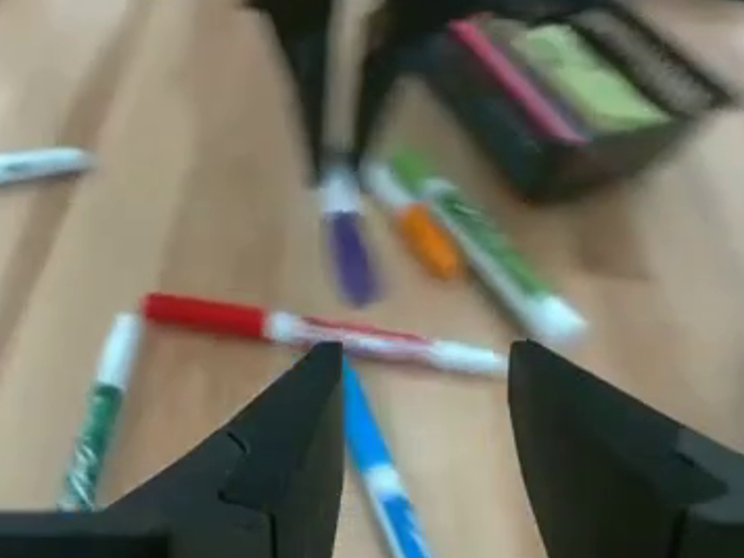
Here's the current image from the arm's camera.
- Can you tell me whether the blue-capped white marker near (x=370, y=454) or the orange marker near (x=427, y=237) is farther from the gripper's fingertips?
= orange marker
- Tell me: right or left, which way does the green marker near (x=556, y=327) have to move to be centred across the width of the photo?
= left
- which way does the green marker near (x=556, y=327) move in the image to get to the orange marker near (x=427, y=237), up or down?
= up
